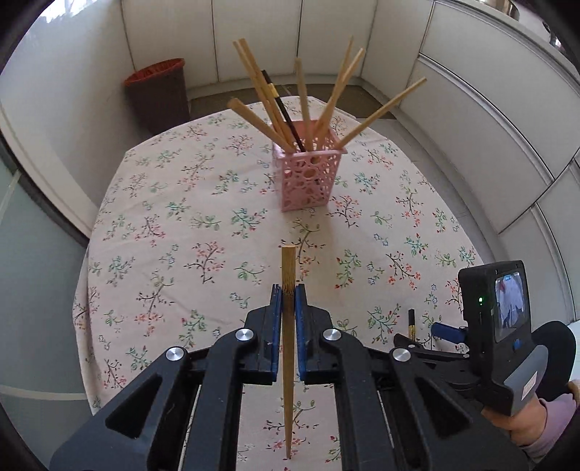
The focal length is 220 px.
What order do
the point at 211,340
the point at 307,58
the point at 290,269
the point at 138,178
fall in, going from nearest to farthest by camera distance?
the point at 290,269
the point at 211,340
the point at 138,178
the point at 307,58

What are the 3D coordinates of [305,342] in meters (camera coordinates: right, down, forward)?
(0.005, 0.036, 0.070)

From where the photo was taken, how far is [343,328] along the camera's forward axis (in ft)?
0.768

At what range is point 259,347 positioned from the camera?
0.228ft

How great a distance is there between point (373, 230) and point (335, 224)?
56 mm

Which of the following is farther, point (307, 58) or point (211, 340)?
point (307, 58)

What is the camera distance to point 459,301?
25.1 cm

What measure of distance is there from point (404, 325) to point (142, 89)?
995mm

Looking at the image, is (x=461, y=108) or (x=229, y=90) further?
(x=229, y=90)

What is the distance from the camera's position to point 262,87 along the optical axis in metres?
0.217

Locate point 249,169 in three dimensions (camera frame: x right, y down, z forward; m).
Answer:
(-0.066, -0.109, 0.341)

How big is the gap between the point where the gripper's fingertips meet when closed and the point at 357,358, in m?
0.074

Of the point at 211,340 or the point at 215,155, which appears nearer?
the point at 211,340

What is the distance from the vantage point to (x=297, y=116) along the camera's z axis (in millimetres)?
412

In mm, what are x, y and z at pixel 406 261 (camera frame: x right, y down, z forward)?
(160, 34, 279)

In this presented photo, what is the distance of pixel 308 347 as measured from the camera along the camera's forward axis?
0.068 m

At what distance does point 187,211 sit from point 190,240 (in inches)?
1.94

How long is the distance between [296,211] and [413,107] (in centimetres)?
90.8

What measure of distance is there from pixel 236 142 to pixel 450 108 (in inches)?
31.87

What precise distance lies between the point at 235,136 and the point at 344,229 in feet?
0.841

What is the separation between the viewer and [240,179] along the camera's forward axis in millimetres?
331

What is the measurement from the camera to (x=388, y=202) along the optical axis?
1.072ft

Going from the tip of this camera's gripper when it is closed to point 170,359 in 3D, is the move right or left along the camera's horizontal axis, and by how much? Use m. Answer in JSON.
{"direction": "left", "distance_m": 0.037}

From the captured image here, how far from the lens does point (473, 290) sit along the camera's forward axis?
0.131 metres

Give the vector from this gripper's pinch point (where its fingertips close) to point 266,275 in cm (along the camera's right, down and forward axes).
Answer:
(-2.8, 1.0, 13.0)

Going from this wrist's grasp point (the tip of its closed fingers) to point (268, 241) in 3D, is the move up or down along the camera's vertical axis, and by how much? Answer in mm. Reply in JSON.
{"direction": "up", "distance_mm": 29}

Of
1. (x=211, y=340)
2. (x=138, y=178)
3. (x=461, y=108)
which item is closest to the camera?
(x=211, y=340)
